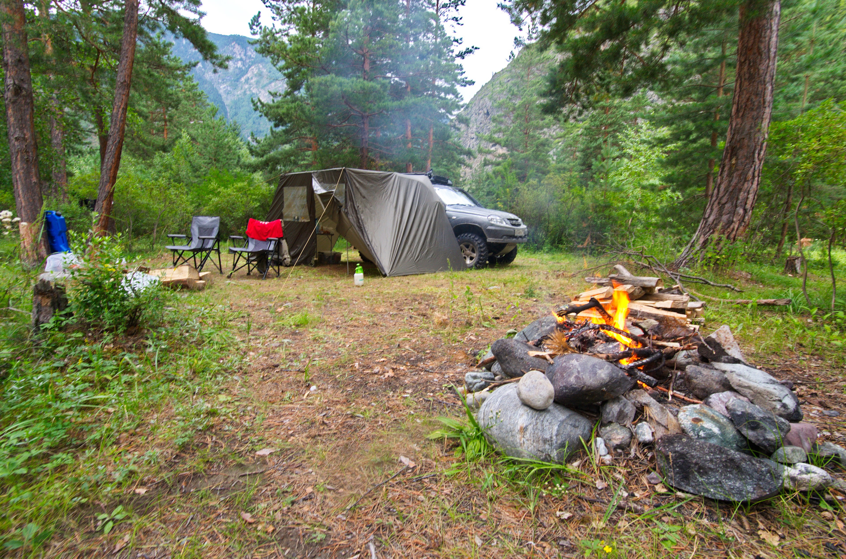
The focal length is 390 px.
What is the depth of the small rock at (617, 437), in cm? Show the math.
Opposite edges: (599, 435), (632, 435)
Actual size ~ 16.1 cm
Apparent size = 632 - 599 = 33 px
Depth = focal length * actual size / apparent size = 390 * 16.1 / 33 = 190.3 cm
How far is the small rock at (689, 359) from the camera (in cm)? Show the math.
Opposite edges: (674, 363), (700, 355)
Actual size ~ 16.4 cm
Apparent size = sqrt((700 - 674)**2 + (363 - 355)**2) = 27 px
Depth = focal length * actual size / apparent size = 390 * 16.4 / 27 = 236.9 cm
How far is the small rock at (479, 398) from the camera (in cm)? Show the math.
Opposite edges: (465, 399), (490, 394)
Actual size ~ 15.7 cm
Apparent size = sqrt((490 - 465)**2 + (399 - 394)**2) = 25 px
Depth = focal length * actual size / apparent size = 390 * 15.7 / 25 = 244.9 cm
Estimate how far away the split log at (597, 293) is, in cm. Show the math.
Opposite edges: (578, 297), (613, 290)
Actual size ~ 31.0 cm
Apparent size = sqrt((613 - 578)**2 + (297 - 290)**2) = 36 px
Depth = focal length * actual size / apparent size = 390 * 31.0 / 36 = 335.8 cm
